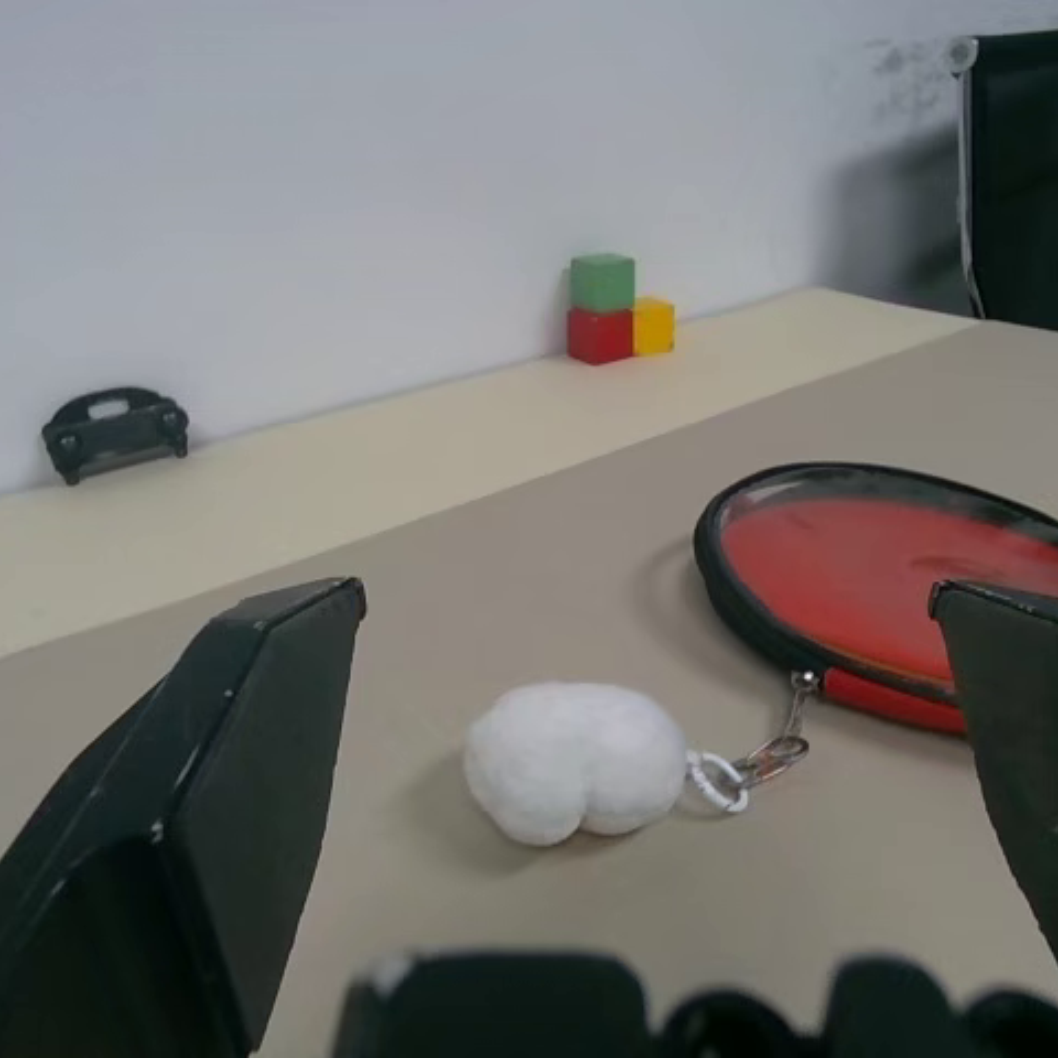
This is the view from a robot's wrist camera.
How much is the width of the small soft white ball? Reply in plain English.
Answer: It measures about 4.3 centimetres.
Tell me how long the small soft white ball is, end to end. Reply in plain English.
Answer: I'd put the small soft white ball at 6.5 centimetres.
